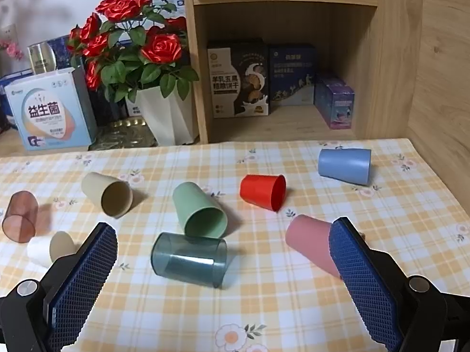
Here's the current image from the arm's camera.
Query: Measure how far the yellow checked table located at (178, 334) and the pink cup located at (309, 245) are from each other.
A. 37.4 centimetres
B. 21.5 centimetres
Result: B
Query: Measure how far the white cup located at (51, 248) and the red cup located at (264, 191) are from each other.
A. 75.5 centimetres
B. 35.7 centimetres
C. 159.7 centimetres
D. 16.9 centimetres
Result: B
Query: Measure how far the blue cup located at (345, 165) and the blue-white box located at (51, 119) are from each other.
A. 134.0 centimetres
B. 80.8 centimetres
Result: B
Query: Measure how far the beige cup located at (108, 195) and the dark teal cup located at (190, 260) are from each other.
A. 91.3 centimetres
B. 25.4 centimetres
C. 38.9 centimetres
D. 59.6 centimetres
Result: B
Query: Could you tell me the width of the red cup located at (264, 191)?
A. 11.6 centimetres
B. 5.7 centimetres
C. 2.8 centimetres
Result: B
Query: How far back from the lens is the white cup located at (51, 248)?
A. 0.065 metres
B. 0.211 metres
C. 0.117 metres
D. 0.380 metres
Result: D
